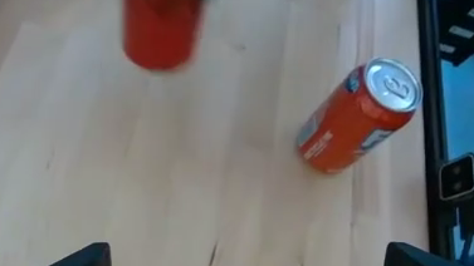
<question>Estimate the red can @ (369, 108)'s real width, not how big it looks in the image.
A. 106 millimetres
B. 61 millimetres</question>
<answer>B</answer>
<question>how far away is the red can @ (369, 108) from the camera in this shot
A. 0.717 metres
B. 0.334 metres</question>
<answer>B</answer>
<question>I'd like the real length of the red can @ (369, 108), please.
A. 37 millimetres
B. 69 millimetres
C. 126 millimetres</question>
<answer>C</answer>
